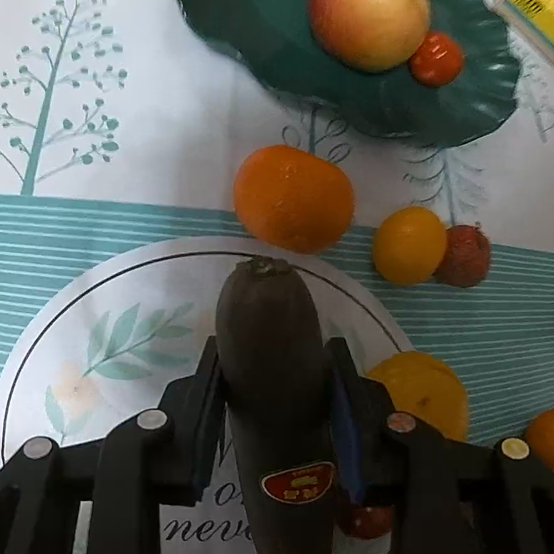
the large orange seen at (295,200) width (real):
4.5 cm
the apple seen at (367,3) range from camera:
13.7 cm
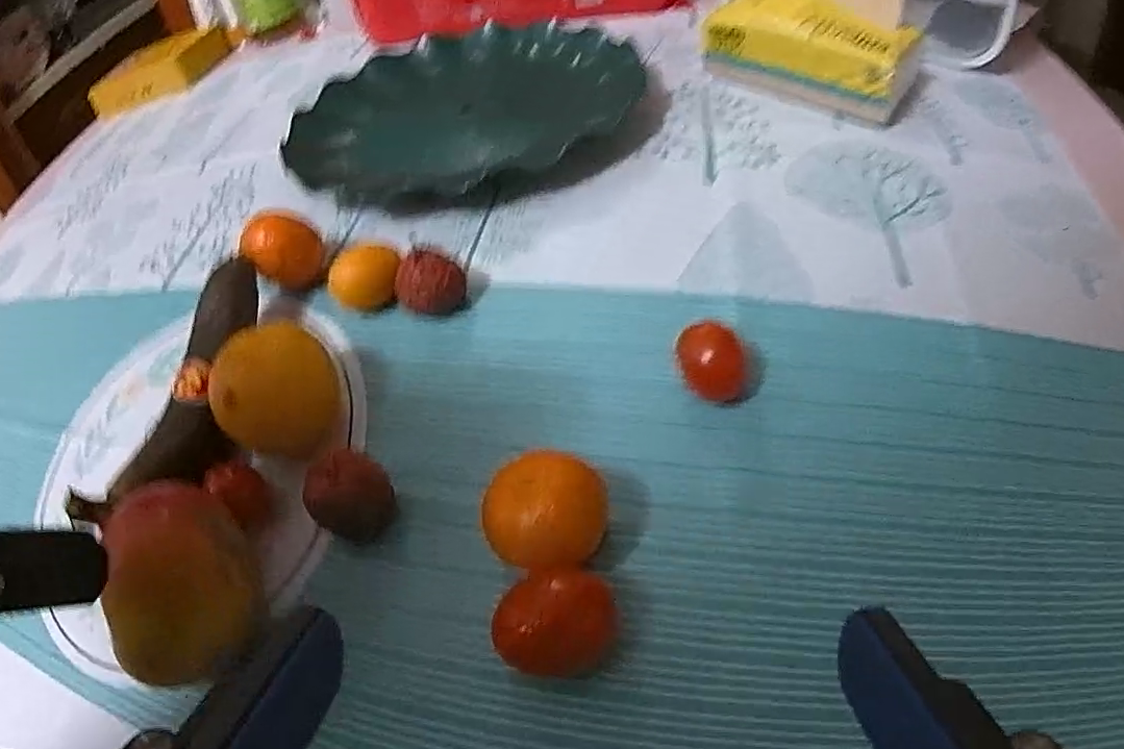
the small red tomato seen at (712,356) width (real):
2.6 cm
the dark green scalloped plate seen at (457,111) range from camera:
38.3 cm
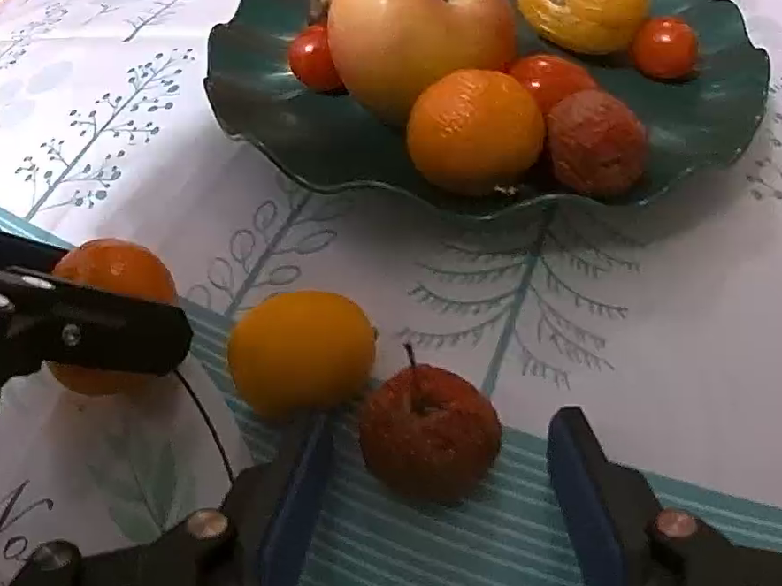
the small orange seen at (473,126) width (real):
3.8 cm
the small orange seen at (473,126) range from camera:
14.0 cm
